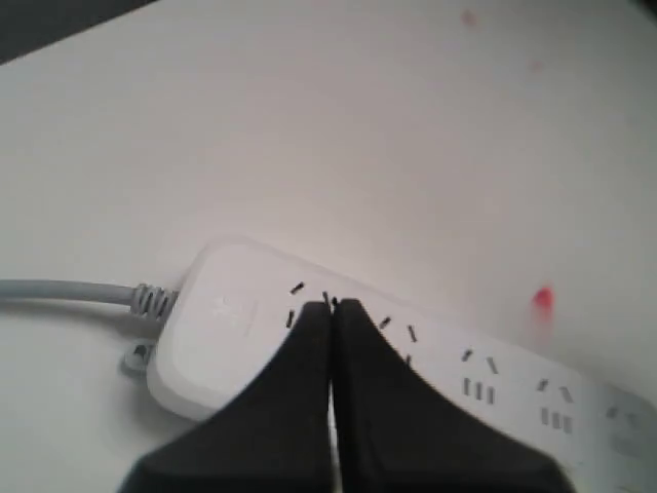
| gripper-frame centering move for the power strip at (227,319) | left 1.7in, then down 1.6in |
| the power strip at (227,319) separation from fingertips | 4.0in |
